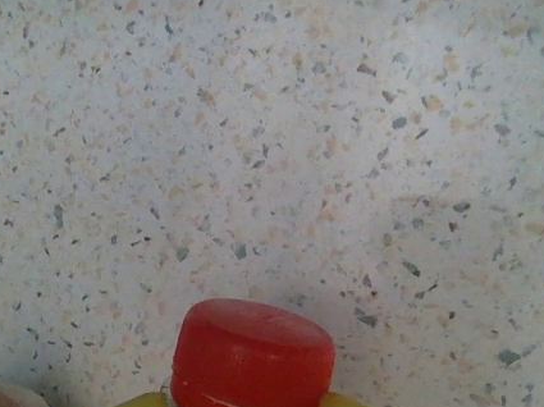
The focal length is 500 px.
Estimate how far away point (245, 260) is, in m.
0.132
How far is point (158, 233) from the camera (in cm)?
14.2
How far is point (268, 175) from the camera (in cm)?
13.0
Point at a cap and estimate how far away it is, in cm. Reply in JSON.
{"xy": [252, 366], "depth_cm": 8.4}
